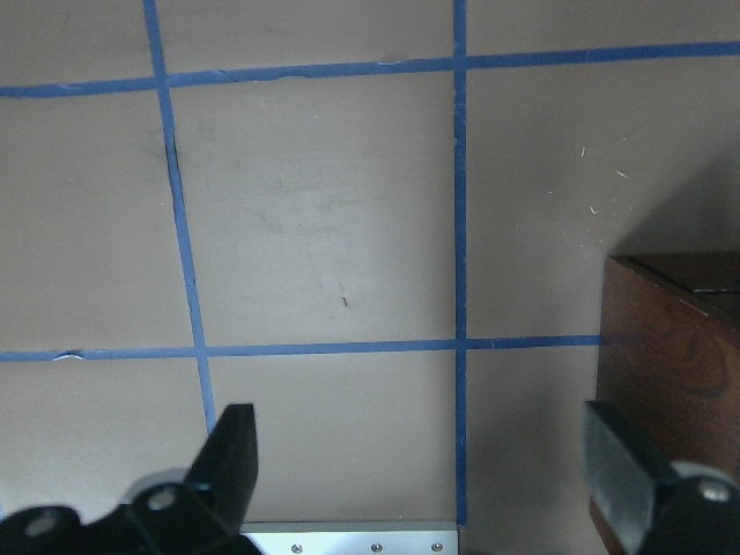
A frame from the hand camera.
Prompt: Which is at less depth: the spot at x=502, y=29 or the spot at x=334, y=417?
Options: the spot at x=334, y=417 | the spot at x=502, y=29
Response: the spot at x=502, y=29

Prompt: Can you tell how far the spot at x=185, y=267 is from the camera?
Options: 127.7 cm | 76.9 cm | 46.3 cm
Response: 46.3 cm

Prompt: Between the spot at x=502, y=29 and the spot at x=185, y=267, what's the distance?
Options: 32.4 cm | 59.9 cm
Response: 32.4 cm

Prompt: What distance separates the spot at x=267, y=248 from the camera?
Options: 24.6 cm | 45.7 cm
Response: 45.7 cm

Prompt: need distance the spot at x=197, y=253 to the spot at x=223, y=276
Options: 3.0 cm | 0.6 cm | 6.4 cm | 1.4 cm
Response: 3.0 cm

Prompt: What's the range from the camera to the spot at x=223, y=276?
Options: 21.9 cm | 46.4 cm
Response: 46.4 cm

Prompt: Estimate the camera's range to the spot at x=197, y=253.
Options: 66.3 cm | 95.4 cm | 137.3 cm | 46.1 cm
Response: 46.1 cm

